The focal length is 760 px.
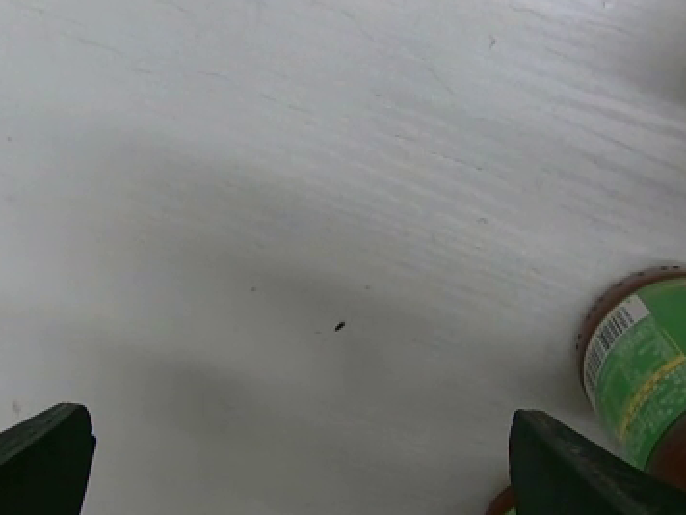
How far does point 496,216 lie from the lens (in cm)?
23.0

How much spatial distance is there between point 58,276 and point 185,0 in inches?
3.82

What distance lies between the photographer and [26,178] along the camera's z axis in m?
0.243

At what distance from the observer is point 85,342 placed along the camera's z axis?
255 millimetres

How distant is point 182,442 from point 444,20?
162 mm

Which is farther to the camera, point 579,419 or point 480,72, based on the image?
point 579,419

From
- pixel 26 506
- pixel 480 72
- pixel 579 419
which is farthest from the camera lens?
pixel 579 419

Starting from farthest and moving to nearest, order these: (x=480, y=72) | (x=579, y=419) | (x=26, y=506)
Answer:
1. (x=579, y=419)
2. (x=480, y=72)
3. (x=26, y=506)

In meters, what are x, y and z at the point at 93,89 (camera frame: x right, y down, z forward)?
(-0.076, -0.050, 0.233)

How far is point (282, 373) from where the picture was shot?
0.823 ft

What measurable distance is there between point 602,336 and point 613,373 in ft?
0.069

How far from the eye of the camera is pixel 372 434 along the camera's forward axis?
253mm

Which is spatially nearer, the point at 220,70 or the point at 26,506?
the point at 26,506

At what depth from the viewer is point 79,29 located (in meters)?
0.229

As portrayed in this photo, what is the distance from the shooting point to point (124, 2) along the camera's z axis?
0.742 ft

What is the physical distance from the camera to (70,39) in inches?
9.06

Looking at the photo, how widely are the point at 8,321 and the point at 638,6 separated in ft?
0.717

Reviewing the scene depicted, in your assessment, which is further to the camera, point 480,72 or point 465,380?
point 465,380

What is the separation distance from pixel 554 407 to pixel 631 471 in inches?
5.62

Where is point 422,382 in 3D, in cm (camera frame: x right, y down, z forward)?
(2.6, 4.1, 24.6)

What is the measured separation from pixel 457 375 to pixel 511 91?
8.8 centimetres

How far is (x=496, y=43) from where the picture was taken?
0.219 m

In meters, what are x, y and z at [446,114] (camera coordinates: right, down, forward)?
(0.030, -0.040, 0.225)
